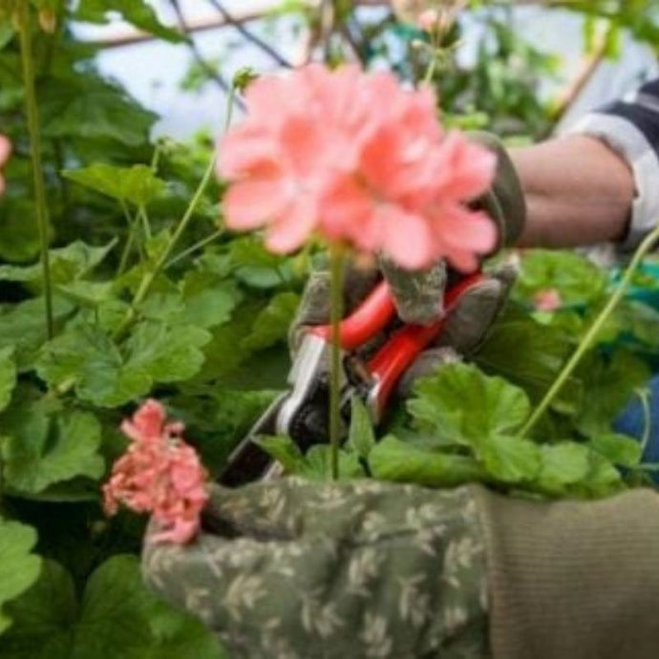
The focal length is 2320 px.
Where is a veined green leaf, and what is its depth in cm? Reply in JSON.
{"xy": [124, 363], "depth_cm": 123.4}
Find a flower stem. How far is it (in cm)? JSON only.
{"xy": [37, 157], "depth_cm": 120.0}
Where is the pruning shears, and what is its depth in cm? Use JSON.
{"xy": [354, 379], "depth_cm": 124.8}
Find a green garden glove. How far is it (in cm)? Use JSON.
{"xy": [434, 280], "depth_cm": 123.6}
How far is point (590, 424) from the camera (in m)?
1.363
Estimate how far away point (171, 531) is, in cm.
104.0
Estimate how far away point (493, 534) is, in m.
1.054
